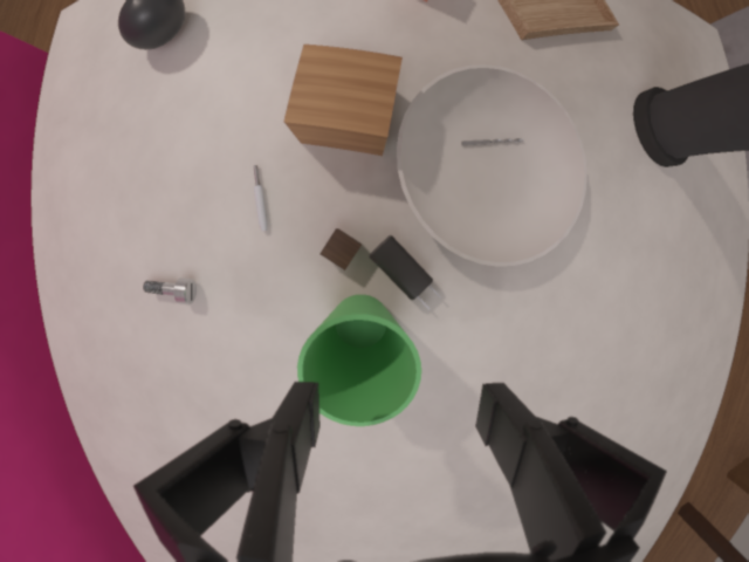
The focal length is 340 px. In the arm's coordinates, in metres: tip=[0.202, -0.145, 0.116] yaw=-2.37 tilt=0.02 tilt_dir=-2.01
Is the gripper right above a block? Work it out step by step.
Block: at (341, 248)
Where the gripper would land: (383, 318)
Error right in the picture ≈ -0.034 m
Error up in the picture ≈ 0.058 m
Picture right, in the arm's axes = (cos(yaw), sin(yaw)) = (cos(-2.37), sin(-2.37)) = (-0.717, -0.697)
Picture up, in the arm's axes = (-sin(yaw), cos(yaw)) = (0.697, -0.717)
Move = error right · picture right + error up · picture up = -0.034 · (-0.717, -0.697) + 0.058 · (0.697, -0.717) = (0.065, -0.018) m
Target = tip + move = (0.202, -0.145) + (0.065, -0.018) = (0.267, -0.163) m
Length of the move = √(0.065² + (-0.018)²) = 0.067 m
Lined up (within 0.02 m)? 0.067 ≥ 0.02, so no
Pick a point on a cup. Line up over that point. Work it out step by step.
Cup: at (361, 363)
Where the gripper would land: (383, 318)
Error right in the picture ≈ -0.017 m
Error up in the picture ≈ -0.028 m
Picture right, in the arm's axes = (cos(yaw), sin(yaw)) = (cos(-2.37), sin(-2.37)) = (-0.717, -0.697)
Picture up, in the arm's axes = (-sin(yaw), cos(yaw)) = (0.697, -0.717)
Move = error right · picture right + error up · picture up = -0.017 · (-0.717, -0.697) + (-0.028) · (0.697, -0.717) = (-0.007, 0.032) m
Target = tip + move = (0.202, -0.145) + (-0.007, 0.032) = (0.195, -0.113) m
Length of the move = √((-0.007)² + 0.032²) = 0.033 m
Already lined up (within 0.02 m)? 0.033 ≥ 0.02, so no
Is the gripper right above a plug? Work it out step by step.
Plug: at (402, 268)
Where the gripper would land: (383, 318)
Error right in the picture ≈ 0.012 m
Error up in the picture ≈ 0.044 m
Picture right, in the arm's axes = (cos(yaw), sin(yaw)) = (cos(-2.37), sin(-2.37)) = (-0.717, -0.697)
Picture up, in the arm's axes = (-sin(yaw), cos(yaw)) = (0.697, -0.717)
Move = error right · picture right + error up · picture up = 0.012 · (-0.717, -0.697) + 0.044 · (0.697, -0.717) = (0.022, -0.040) m
Target = tip + move = (0.202, -0.145) + (0.022, -0.040) = (0.224, -0.185) m
Length of the move = √(0.022² + (-0.040)²) = 0.046 m
Lined up (within 0.02 m)? 0.046 ≥ 0.02, so no
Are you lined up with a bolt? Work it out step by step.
Bolt: at (179, 289)
Where the gripper would land: (383, 318)
Error right in the picture ≈ -0.170 m
Error up in the picture ≈ 0.023 m
Picture right, in the arm's axes = (cos(yaw), sin(yaw)) = (cos(-2.37), sin(-2.37)) = (-0.717, -0.697)
Picture up, in the arm's axes = (-sin(yaw), cos(yaw)) = (0.697, -0.717)
Move = error right · picture right + error up · picture up = -0.170 · (-0.717, -0.697) + 0.023 · (0.697, -0.717) = (0.138, 0.102) m
Target = tip + move = (0.202, -0.145) + (0.138, 0.102) = (0.340, -0.043) m
Length of the move = √(0.138² + 0.102²) = 0.172 m
Lined up (within 0.02 m)? 0.172 ≥ 0.02, so no
